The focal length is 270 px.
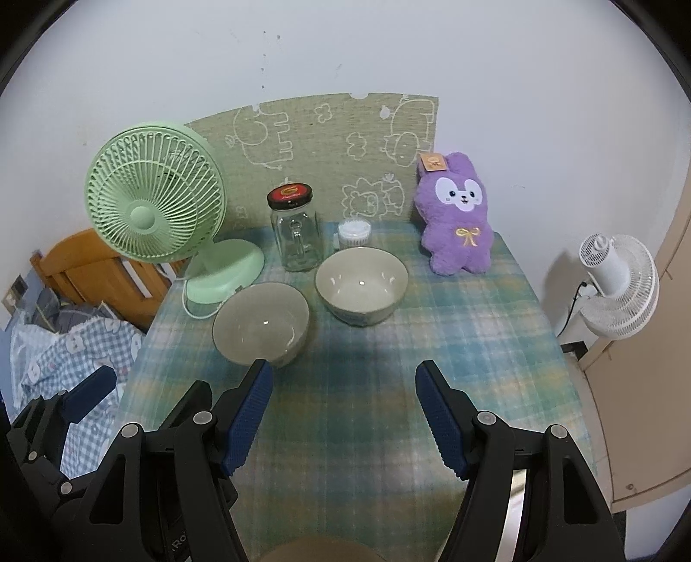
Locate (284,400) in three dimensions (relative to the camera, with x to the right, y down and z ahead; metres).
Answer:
(-0.074, 0.131, 0.308)

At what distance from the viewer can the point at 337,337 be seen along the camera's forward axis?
0.37m

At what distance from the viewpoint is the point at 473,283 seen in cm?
42.2

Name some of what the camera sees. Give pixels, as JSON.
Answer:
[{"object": "white floor fan", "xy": [617, 289]}]

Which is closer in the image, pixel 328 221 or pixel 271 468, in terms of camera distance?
pixel 271 468

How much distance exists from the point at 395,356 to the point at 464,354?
0.322ft

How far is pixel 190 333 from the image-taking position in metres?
0.39

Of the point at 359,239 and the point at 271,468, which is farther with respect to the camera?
the point at 359,239

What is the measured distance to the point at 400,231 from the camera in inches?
20.71

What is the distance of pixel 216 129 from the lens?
0.39 m

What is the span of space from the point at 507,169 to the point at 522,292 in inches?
10.26

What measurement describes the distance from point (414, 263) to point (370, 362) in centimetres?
21.0

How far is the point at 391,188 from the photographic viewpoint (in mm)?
490

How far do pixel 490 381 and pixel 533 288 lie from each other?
0.57 metres

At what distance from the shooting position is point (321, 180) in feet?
1.58

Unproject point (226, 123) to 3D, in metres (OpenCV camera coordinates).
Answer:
(-0.216, -0.317, 0.383)

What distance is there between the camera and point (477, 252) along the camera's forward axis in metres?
0.41
